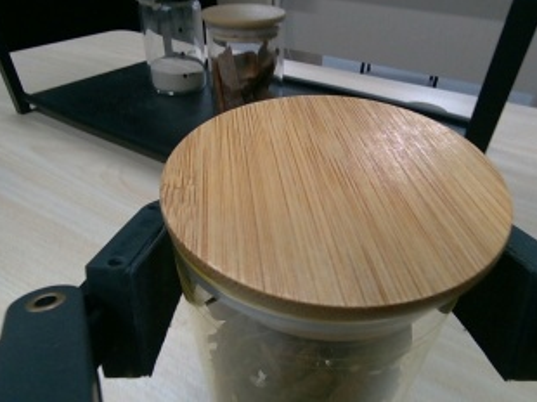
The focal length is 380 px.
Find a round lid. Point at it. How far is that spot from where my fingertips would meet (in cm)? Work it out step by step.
Where the fingertips would meet: at (304, 216), depth ≈ 11.2 cm
Round lid: at (236, 16), depth ≈ 28.8 cm
Forward = object depth - fingertip depth = 28.8 - 11.2 = 17.6 cm
Right of the fingertips ≈ -3.8 cm
Down from the fingertips ≈ -14.3 cm
Distance = √(forward² + right² + down²) = √(17.6² + (-3.8)² + (-14.3)²) = 23.0 cm
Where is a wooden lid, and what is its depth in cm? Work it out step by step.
Position in the image: (338, 207)
Edge pixels: (162, 196), (510, 219)
Span in the image = √((510 - 162)² + (219 - 196)²) = 349 px
Real span ≈ 5.2 cm
Distance from the camera = focal length · real span / span in the image = 380 · 5.2 / 349 = 5.7 cm
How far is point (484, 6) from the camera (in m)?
1.32
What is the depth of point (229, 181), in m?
0.06
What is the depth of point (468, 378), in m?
0.16
